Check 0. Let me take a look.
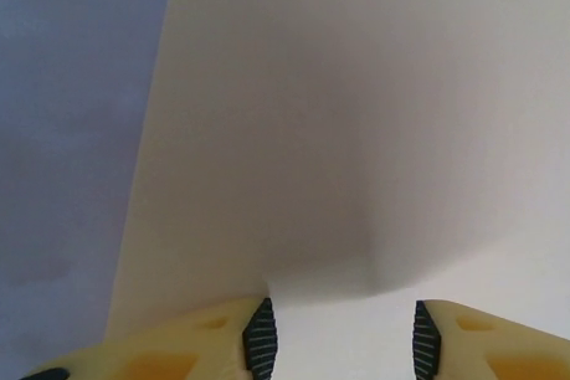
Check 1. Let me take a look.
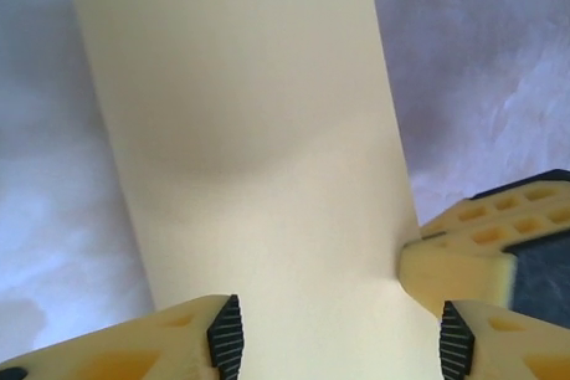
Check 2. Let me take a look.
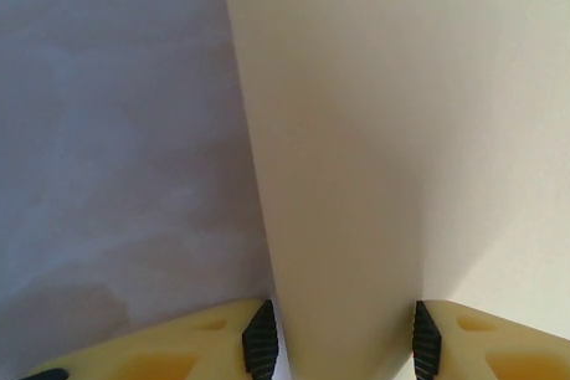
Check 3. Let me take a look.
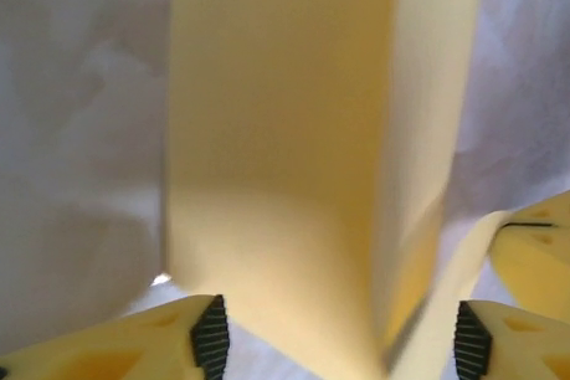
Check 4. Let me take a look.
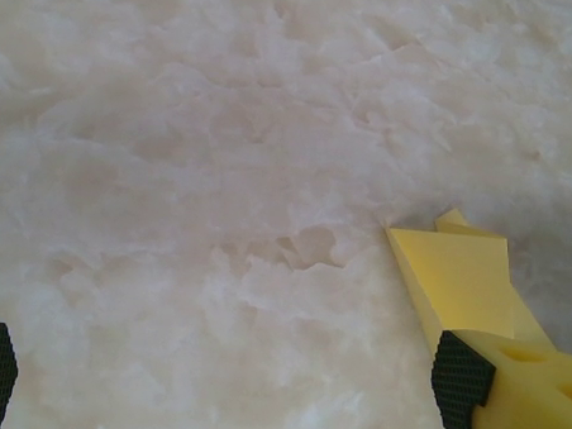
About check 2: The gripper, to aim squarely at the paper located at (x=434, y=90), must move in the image up.
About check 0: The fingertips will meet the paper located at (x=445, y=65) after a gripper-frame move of 1in right, 2in up and 1in forward.
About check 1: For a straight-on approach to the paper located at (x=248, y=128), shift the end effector 1in left and 1in up.
